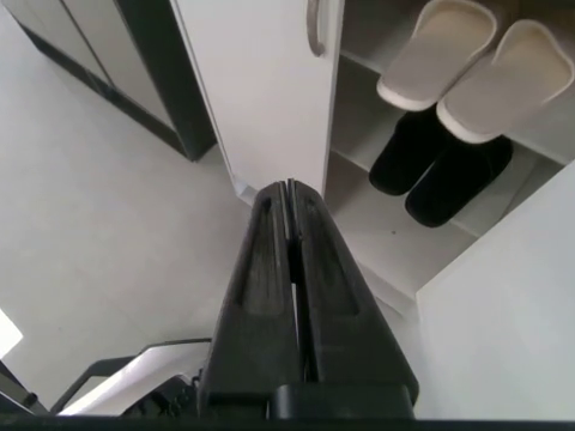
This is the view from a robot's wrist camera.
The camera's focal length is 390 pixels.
Query: Determine whether point x=26, y=107 is positioned at a distance of less than 2700 millimeters from the camera.
(A) Yes
(B) No
Result: A
Query: Looking at this photo, what's the depth of point x=7, y=247?
(A) 315 millimeters
(B) 1151 millimeters
(C) 603 millimeters
Result: B
Query: depth of the pale glossy floor seen at x=58, y=205
(A) 1183 millimeters
(B) 679 millimeters
Result: A
